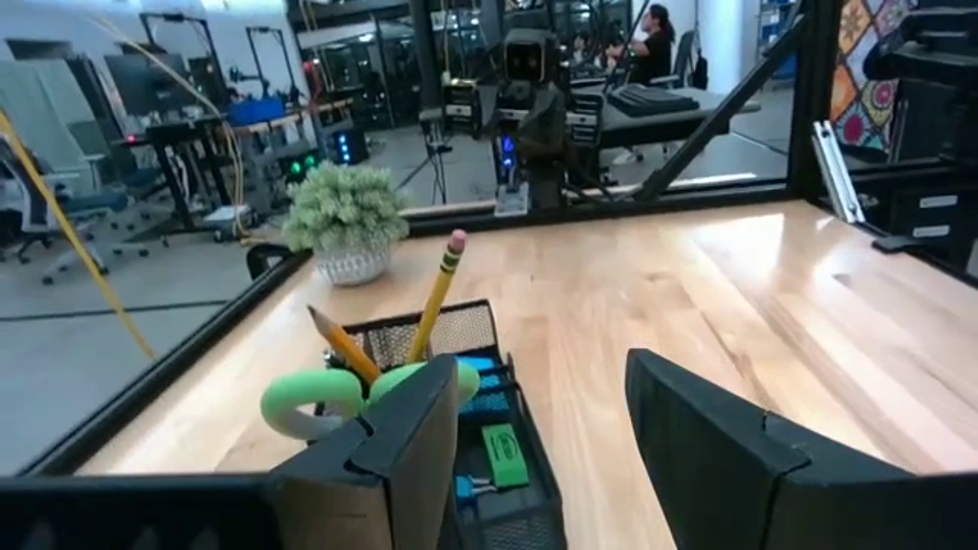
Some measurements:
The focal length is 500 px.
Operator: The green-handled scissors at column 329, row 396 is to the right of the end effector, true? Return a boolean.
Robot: false
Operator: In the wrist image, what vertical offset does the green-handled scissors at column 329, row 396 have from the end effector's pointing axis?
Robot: down: 32mm
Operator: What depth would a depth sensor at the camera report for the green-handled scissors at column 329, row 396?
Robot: 155mm
